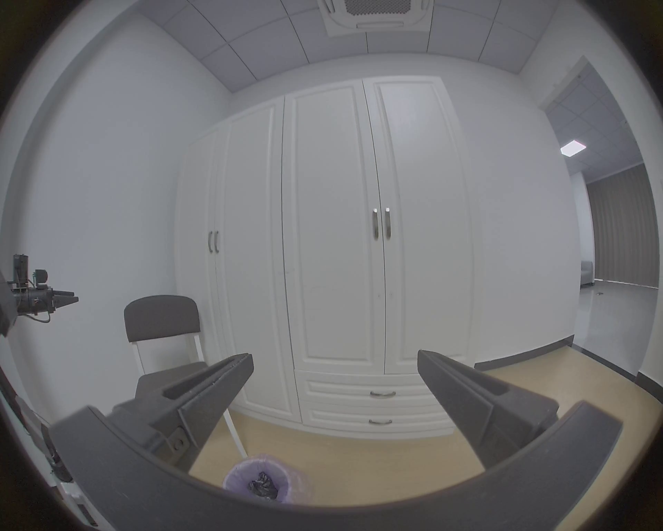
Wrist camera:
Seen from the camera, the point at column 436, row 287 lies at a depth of 60.7 centimeters.
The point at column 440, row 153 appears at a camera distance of 57.0 centimeters.
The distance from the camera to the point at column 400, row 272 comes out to 63.5 centimeters.
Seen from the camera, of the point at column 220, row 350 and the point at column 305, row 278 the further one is the point at column 220, row 350.
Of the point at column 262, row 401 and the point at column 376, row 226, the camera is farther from the point at column 262, row 401.
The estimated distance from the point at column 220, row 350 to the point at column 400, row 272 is 99.5 centimeters.
